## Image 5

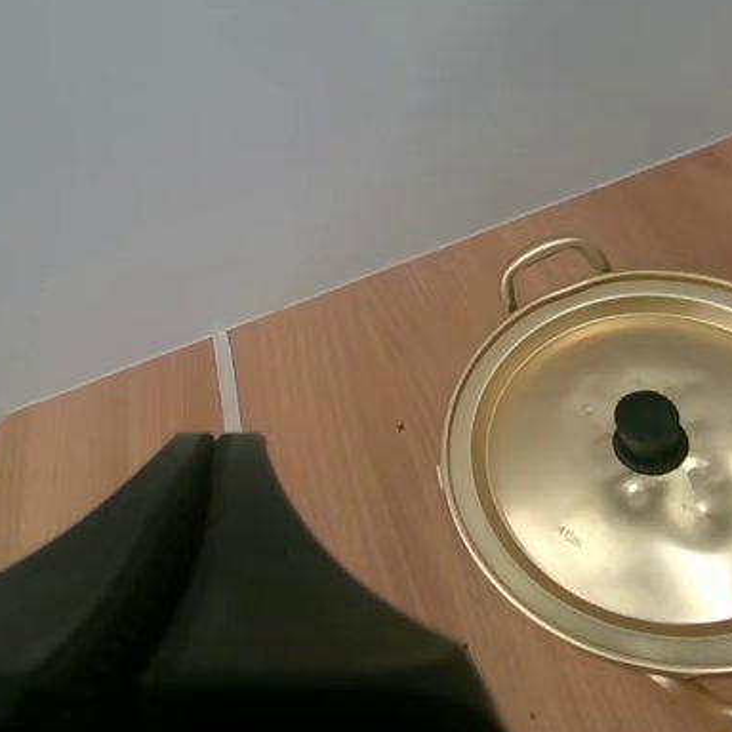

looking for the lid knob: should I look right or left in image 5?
right

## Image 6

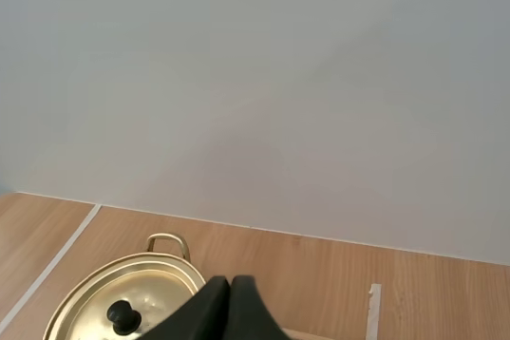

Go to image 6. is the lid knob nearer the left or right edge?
left

